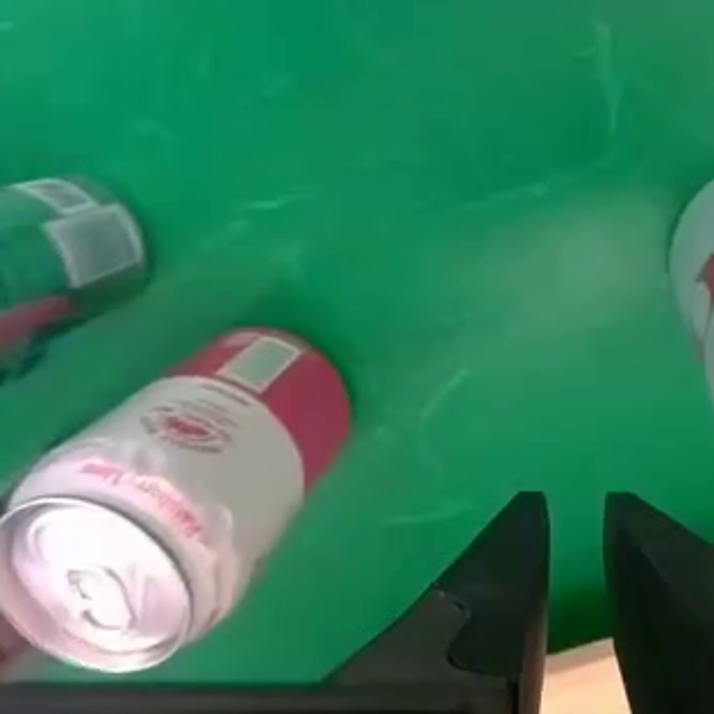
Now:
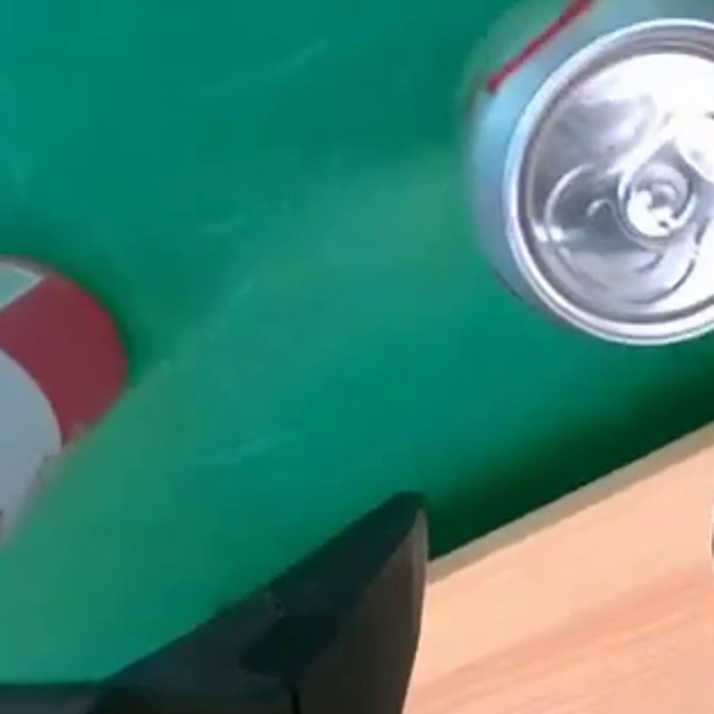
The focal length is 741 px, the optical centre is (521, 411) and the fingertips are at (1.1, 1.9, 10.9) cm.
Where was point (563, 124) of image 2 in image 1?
out of view
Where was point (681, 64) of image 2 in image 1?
out of view
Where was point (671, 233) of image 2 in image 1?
out of view
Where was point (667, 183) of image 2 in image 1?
out of view
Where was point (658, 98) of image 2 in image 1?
out of view
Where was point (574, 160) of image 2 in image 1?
out of view
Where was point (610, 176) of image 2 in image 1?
out of view
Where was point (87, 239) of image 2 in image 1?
[337, 321]
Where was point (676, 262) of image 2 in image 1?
out of view
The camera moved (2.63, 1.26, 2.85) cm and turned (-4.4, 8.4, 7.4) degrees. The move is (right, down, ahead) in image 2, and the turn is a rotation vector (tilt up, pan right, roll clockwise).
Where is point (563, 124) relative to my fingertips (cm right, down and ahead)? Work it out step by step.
Same point in image 1: out of view, so can't triangulate
Depth by eye ~ 12.4 cm
Right of the camera = (x - centre x) * depth / focal length = (563 - 521) * 12.4 / 741 = 0.7 cm
Down from the camera = (y - centre y) * depth / focal length = (124 - 411) * 12.4 / 741 = -4.8 cm
Offset = (right, down, depth) - fingertips = (0.7, -4.8, 12.4) - (1.1, 1.9, 10.9) = (-0.4, -6.7, 1.5) cm
Between the fingers? no
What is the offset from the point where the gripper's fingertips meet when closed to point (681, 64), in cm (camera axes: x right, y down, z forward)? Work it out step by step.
Same point in image 1: out of view, so can't triangulate
Depth by eye ~ 12.2 cm
Right of the camera = (x - centre x) * depth / focal length = (681 - 521) * 12.2 / 741 = 2.6 cm
Down from the camera = (y - centre y) * depth / focal length = (64 - 411) * 12.2 / 741 = -5.7 cm
Offset = (right, down, depth) - fingertips = (2.6, -5.7, 12.2) - (1.1, 1.9, 10.9) = (1.5, -7.6, 1.3) cm
Between the fingers? no
